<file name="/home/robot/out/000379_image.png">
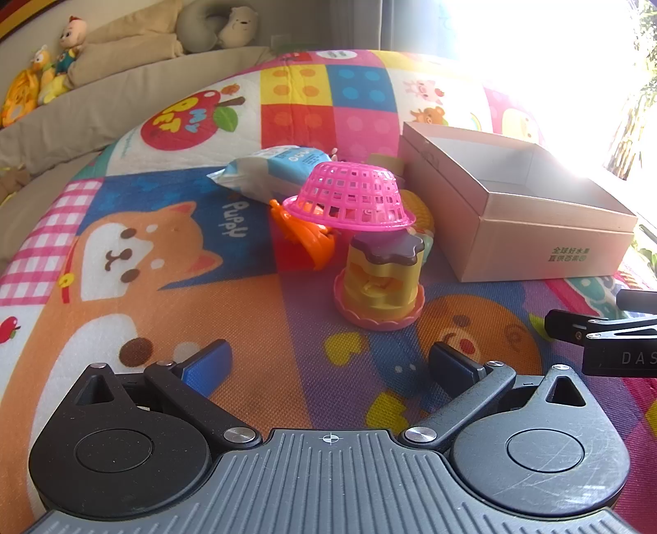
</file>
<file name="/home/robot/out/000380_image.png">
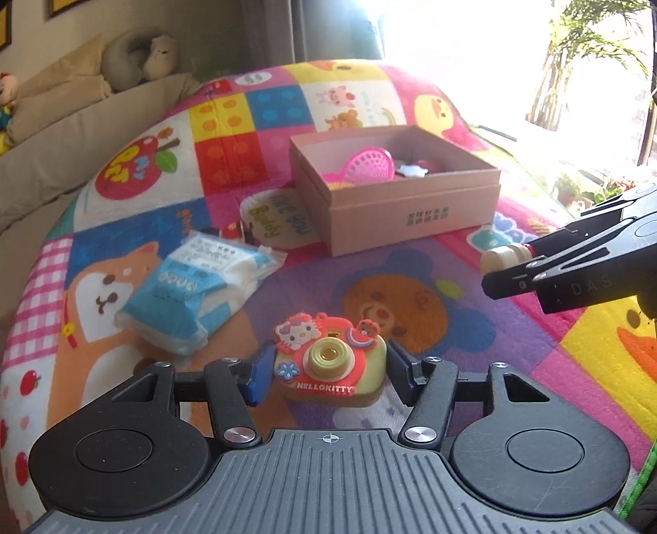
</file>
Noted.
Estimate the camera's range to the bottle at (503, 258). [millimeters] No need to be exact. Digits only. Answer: 185
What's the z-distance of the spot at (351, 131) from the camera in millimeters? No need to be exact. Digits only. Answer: 409
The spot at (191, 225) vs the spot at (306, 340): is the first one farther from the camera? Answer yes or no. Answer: Yes.
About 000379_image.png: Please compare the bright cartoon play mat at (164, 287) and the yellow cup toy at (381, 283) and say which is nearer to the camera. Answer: yellow cup toy
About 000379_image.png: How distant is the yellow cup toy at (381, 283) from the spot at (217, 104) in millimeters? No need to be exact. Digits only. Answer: 343
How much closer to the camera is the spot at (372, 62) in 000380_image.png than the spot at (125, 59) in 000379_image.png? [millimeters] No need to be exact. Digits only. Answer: 133
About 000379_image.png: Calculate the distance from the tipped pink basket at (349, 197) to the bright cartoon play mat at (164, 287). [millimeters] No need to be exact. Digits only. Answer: 140
